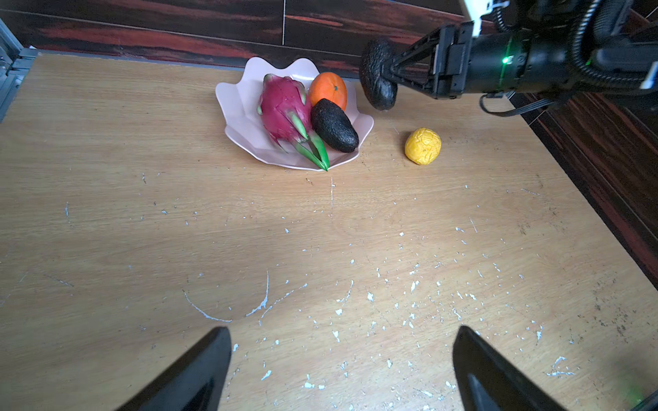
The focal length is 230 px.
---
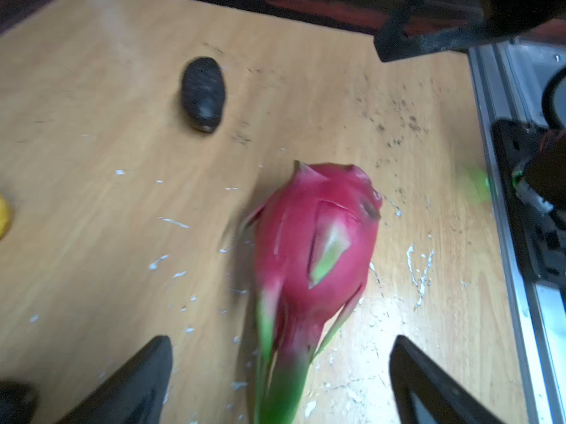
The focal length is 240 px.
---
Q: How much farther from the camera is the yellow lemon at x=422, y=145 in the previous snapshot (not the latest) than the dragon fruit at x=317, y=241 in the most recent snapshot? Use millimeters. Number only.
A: 291
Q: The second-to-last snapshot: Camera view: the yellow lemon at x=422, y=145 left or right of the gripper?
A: right
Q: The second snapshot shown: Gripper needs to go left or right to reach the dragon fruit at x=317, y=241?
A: right
